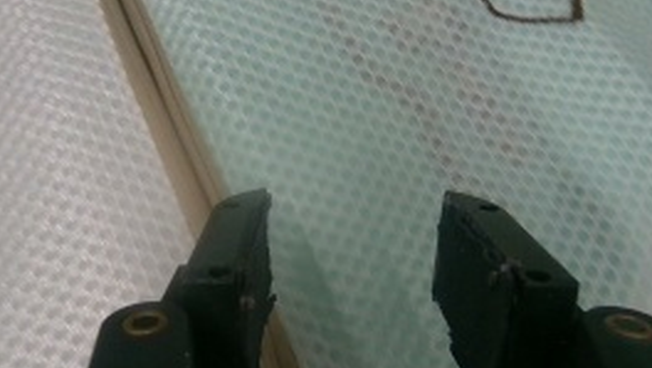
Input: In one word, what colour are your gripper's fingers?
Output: Black
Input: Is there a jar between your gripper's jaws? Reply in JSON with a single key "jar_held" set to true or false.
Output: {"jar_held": false}
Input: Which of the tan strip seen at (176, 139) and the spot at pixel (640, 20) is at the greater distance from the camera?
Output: spot at pixel (640, 20)
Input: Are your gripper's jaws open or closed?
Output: Open
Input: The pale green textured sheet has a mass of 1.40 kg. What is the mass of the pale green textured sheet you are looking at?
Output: The pale green textured sheet has a mass of 1.40 kg.
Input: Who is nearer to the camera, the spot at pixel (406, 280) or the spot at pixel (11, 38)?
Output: spot at pixel (406, 280)
